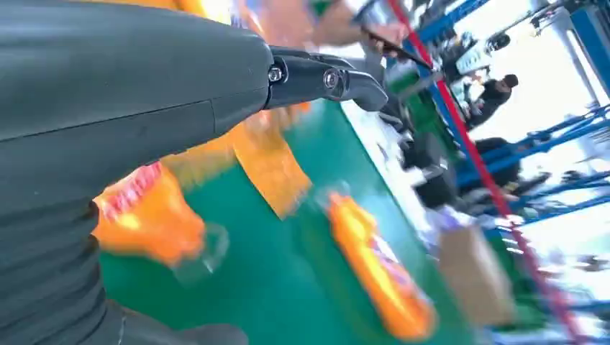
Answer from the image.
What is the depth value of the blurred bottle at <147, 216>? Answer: 23.3cm
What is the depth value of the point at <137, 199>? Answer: 23.0cm
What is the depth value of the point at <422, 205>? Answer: 86.8cm
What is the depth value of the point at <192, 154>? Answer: 35.9cm
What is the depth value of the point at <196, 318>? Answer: 28.8cm
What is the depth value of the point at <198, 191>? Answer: 34.8cm
